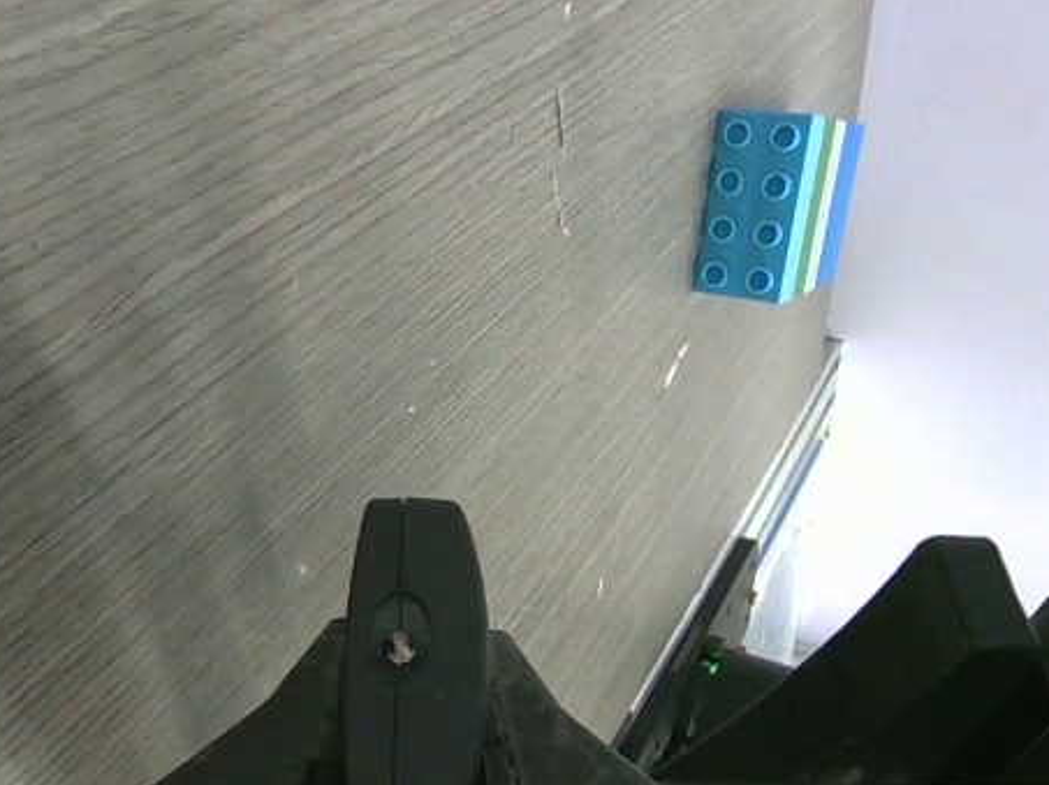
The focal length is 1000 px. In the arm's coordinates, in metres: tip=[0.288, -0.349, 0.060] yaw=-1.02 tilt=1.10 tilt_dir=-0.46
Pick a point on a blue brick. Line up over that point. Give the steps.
Blue brick: at (767, 142)
Going straight down, the gripper lands at: (193, 575)
Error right in the image ≈ 0.262 m
Error up in the image ≈ 0.066 m
Image right, in the arm's axes = (cos(yaw), sin(yaw)) = (cos(-1.02), sin(-1.02)) = (0.523, -0.852)
Image up, in the arm's axes = (-sin(yaw), cos(yaw)) = (0.852, 0.523)
Move = error right × image right + error up × image up = 0.262 × (0.523, -0.852) + 0.066 × (0.852, 0.523) = (0.193, -0.189) m
Goal = tip + move = (0.288, -0.349) + (0.193, -0.189) = (0.481, -0.538) m
Distance to move = √(0.193² + (-0.189)²) = 0.270 m
Lined up to begin with (within 0.02 m)? 0.270 ≥ 0.02, so no
